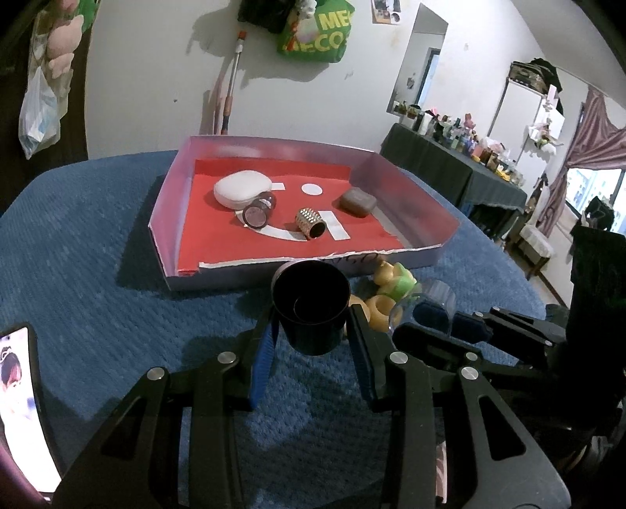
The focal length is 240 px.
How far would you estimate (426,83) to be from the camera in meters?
1.228

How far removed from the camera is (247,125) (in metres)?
1.101

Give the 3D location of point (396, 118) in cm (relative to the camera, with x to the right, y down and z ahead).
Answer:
(56.9, -87.6, 136.8)

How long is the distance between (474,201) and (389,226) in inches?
44.35

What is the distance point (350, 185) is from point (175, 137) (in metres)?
1.071

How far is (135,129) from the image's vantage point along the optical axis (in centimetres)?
86.9

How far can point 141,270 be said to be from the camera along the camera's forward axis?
0.183 metres

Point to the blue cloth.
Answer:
(98, 255)

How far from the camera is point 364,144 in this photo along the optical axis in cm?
143.1

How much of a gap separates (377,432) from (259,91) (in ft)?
4.277

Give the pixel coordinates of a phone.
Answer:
(20, 407)

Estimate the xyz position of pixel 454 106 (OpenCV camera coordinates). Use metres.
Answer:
(1.138, -1.134, 1.406)

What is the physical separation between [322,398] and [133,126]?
1353 mm

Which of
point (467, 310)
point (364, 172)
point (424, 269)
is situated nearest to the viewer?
point (467, 310)

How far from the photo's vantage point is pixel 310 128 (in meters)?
1.240

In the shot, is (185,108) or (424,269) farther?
(185,108)

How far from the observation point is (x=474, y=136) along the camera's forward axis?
4.864 feet

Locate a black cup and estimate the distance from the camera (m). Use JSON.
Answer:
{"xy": [311, 305], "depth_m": 0.135}

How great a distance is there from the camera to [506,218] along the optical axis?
1597 mm

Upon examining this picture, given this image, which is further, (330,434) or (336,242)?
(336,242)
